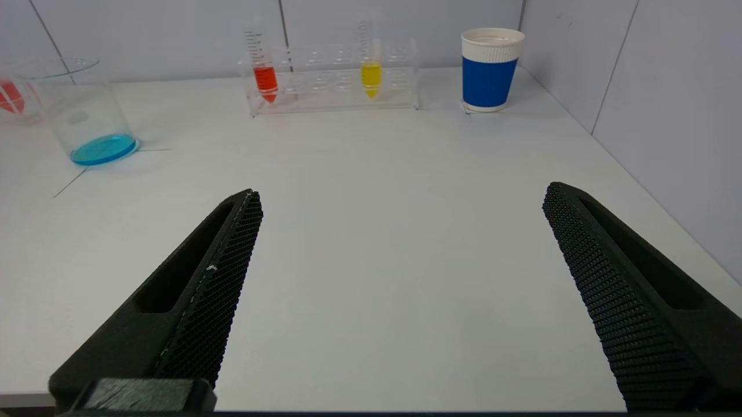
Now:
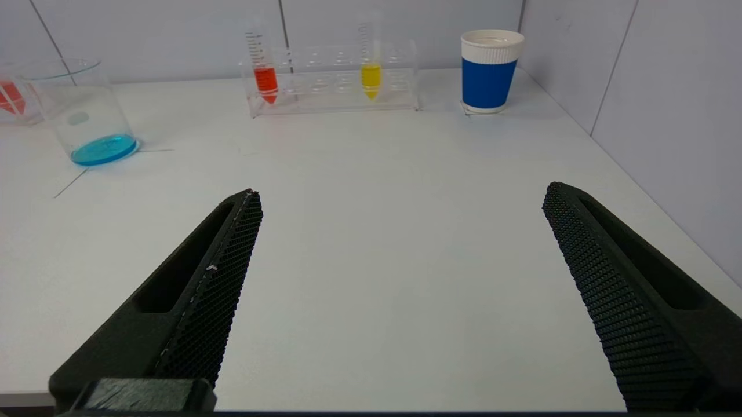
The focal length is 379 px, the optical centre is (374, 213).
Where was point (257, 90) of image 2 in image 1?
[256, 89]
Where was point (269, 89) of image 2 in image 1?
[269, 88]
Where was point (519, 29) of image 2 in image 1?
[520, 27]
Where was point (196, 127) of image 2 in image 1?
[195, 126]
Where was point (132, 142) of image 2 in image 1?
[131, 142]
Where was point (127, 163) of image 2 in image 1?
[126, 162]
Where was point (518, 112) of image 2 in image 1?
[519, 110]
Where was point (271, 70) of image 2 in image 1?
[271, 69]
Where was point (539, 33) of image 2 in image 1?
[540, 32]
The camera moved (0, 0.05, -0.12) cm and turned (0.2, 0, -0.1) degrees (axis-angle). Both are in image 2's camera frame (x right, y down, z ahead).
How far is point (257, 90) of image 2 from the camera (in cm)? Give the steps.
In image 1: (256, 89)
Lens distortion: small
With the camera's turn undone = (256, 89) rotated by (-0.2, 0, 0.1) degrees = (256, 90)
Disparity in x = 256 − 257 = -1 px, too small to triangulate
Estimated depth ≈ 54.6 cm
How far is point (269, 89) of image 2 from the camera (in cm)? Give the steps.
In image 1: (269, 88)
Lens distortion: small
With the camera's turn undone = (269, 88) rotated by (-0.2, 0, 0.1) degrees = (269, 89)
Disparity in x = 269 − 269 = 0 px, too small to triangulate
Estimated depth ≈ 52.1 cm
